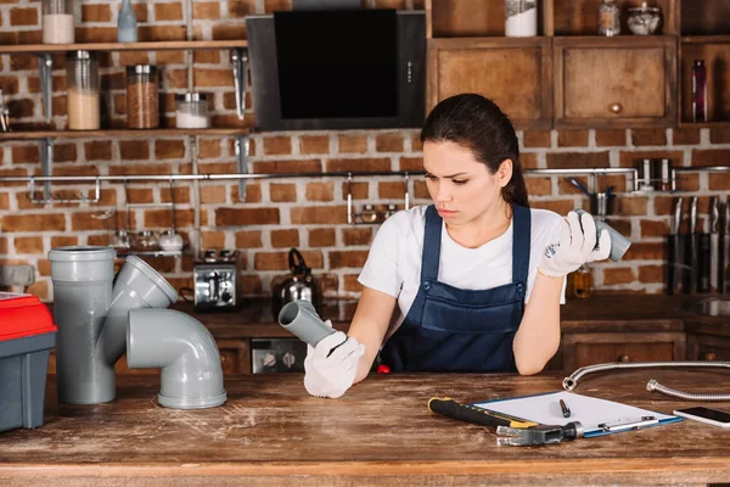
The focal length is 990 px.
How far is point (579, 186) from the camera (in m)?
4.21
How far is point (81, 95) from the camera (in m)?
3.98
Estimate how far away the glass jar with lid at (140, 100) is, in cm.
400.4
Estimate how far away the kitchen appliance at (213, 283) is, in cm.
391.2
